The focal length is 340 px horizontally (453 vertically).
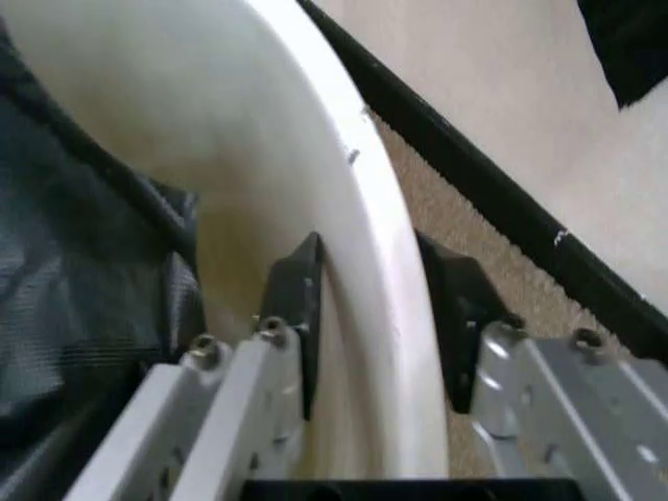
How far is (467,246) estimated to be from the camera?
38.3 centimetres

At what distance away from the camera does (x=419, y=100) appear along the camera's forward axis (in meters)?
0.356

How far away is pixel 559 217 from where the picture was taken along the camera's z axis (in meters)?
0.327

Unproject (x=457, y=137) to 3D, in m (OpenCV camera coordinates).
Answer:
(0.132, -0.090, 0.351)

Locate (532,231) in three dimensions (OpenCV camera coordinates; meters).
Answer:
(0.215, -0.018, 0.358)

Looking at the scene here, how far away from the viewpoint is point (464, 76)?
30.9 cm

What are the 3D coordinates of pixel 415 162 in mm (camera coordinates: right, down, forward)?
(101, -81, 402)

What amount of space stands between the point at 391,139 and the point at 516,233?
0.161 m

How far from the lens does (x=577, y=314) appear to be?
0.363m

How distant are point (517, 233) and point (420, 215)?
0.106 metres

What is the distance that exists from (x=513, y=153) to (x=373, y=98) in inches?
6.30

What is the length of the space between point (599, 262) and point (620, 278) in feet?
0.066

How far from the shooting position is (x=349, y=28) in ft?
1.202

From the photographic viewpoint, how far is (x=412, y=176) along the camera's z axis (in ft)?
1.304

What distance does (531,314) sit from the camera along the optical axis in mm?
362

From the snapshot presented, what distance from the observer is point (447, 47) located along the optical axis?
30.5cm
